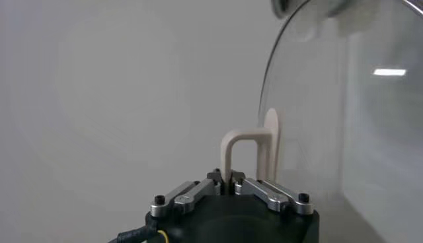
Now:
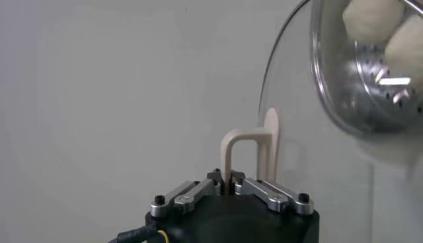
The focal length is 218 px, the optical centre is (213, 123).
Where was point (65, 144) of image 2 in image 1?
[65, 89]
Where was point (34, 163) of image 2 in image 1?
[39, 107]
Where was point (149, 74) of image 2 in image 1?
[134, 18]
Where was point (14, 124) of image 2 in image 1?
[19, 72]
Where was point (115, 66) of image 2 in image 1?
[104, 12]
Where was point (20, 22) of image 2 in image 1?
out of view
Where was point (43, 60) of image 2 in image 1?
[39, 10]
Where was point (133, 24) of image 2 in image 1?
out of view
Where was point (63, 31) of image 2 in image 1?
out of view
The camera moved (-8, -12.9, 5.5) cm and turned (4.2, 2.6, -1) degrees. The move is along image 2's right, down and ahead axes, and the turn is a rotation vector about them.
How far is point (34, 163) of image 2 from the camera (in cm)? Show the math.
Same point in image 1: (39, 107)
Lens distortion: small
Without the rotation = (39, 107) rotated by (-4.2, -2.6, 1) degrees = (23, 119)
Parallax in y = 119 - 163 = -44 px
Pixels from centre = 119 - 123 = -4 px
Depth = (focal length * move down - pixels from centre * move ahead) / parallax = (218 * (-12.9) - (-4) * 5.5) / (-44) = (-2812.2 - (-22)) / (-44) = -2790.2 / (-44) = 63.4 cm
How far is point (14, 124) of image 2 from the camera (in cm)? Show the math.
Same point in image 1: (19, 72)
Lens distortion: small
Without the rotation = (19, 72) rotated by (-4.2, -2.6, 1) degrees = (5, 83)
Parallax in y = 83 - 124 = -41 px
Pixels from centre = 83 - 123 = -40 px
Depth = (focal length * move down - pixels from centre * move ahead) / parallax = (218 * (-12.9) - (-40) * 5.5) / (-41) = (-2812.2 - (-220)) / (-41) = -2592.2 / (-41) = 63.2 cm
